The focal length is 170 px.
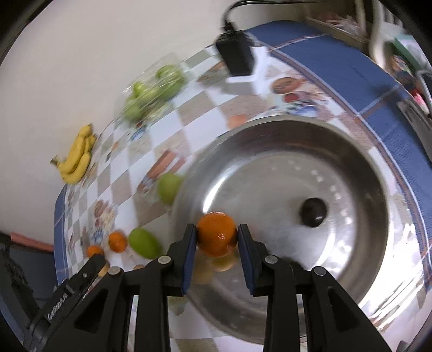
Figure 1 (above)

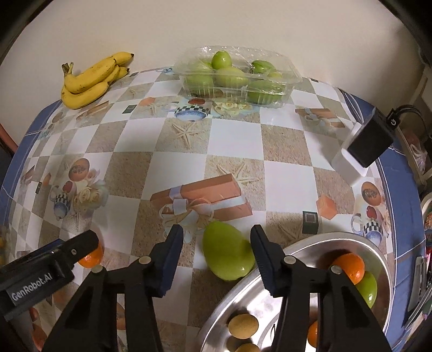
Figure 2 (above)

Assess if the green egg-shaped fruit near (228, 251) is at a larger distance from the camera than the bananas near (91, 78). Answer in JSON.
{"value": false}
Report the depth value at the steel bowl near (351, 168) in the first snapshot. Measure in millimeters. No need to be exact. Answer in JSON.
{"value_mm": 128}
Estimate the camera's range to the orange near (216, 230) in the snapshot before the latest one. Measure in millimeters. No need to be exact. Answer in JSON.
{"value_mm": 114}
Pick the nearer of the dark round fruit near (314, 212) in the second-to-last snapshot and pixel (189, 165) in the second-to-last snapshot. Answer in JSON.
{"value": "dark round fruit near (314, 212) in the second-to-last snapshot"}
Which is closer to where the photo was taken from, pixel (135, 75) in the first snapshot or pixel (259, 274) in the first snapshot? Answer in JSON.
{"value": "pixel (259, 274) in the first snapshot"}
